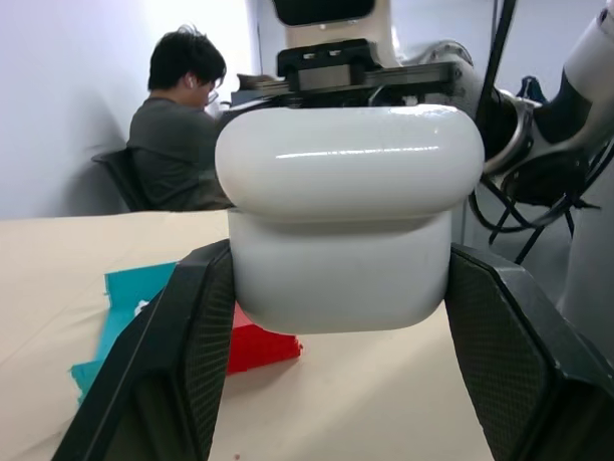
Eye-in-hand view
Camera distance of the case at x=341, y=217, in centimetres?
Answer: 8 cm.
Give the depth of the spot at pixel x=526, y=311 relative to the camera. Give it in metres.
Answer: 0.06 m.
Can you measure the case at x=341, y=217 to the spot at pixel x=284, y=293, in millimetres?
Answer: 22 mm.
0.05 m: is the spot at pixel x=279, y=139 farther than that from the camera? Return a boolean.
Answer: True
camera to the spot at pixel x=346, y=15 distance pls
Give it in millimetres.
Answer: 154 mm.
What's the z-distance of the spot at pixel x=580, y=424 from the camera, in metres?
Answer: 0.06 m.
